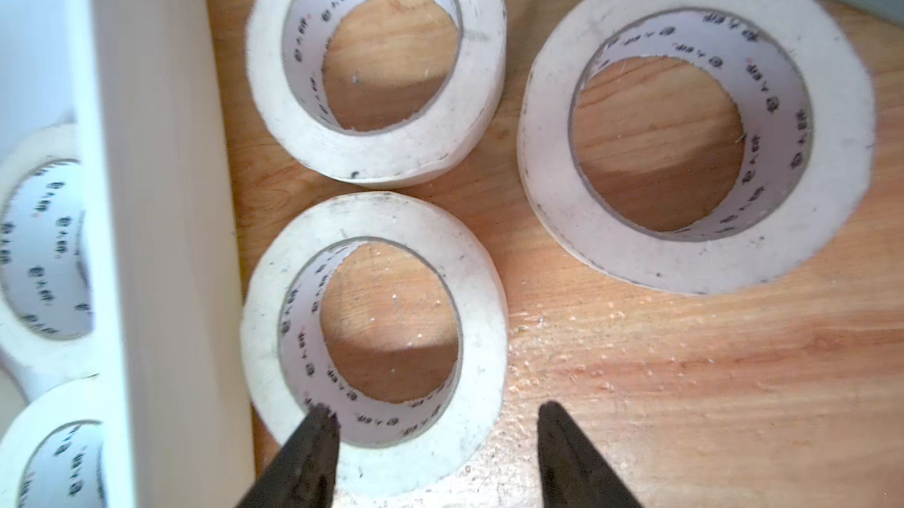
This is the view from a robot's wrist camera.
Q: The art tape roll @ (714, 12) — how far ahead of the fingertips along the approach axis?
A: 95 millimeters.
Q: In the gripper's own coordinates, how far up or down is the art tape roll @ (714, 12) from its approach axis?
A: Up: 85 millimeters.
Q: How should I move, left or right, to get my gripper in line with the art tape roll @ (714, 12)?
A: Right.
